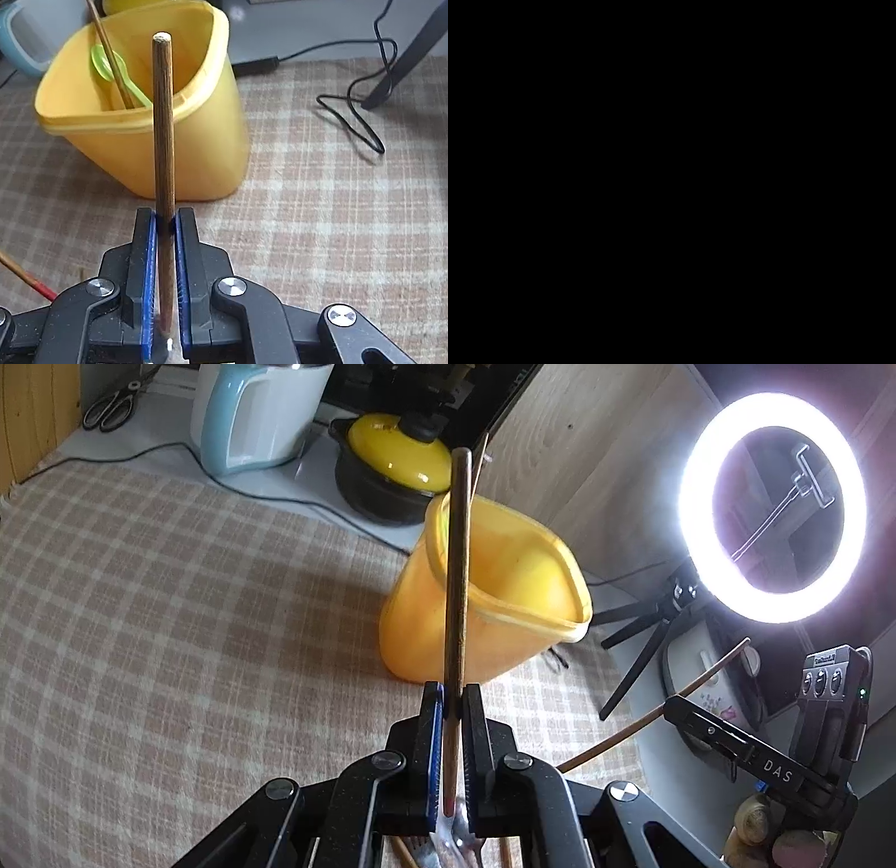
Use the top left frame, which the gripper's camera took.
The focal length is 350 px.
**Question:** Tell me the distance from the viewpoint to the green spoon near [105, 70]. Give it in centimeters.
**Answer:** 27.8 cm

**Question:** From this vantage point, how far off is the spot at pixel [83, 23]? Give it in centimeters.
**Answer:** 45.7 cm

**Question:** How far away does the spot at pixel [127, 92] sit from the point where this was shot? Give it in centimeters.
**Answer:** 27.2 cm

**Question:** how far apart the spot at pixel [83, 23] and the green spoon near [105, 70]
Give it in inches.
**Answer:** 9.9 in

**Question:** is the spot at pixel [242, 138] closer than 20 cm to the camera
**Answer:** no

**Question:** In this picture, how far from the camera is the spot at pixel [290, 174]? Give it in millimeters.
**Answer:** 309 mm

